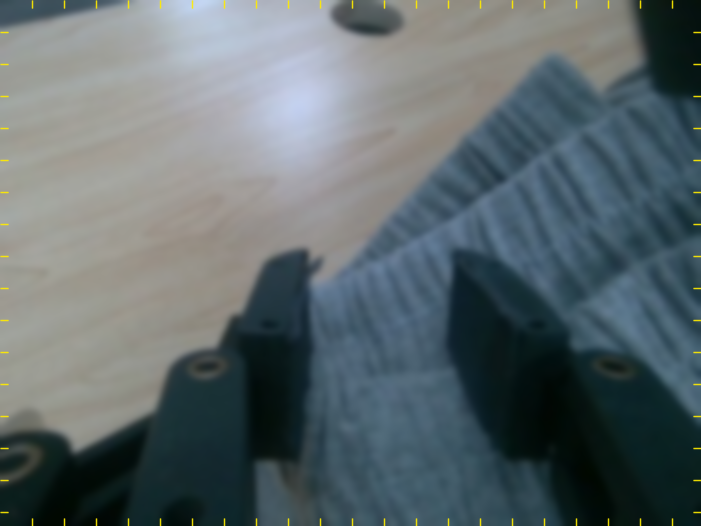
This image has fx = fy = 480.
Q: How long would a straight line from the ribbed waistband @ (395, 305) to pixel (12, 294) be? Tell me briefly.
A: My estimate is 14.0 cm.
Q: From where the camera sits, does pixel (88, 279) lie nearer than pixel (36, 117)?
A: Yes
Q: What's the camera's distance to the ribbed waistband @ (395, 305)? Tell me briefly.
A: It's about 13.1 cm away.
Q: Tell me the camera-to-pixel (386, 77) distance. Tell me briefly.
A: I'd say 27.7 cm.
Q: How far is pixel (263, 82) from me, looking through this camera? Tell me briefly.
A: I'd say 26.1 cm.
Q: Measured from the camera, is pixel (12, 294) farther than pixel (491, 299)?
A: Yes
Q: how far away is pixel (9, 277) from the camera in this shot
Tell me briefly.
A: Somewhere near 17.2 cm.
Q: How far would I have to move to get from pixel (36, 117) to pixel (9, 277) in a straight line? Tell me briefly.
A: roughly 9.7 cm
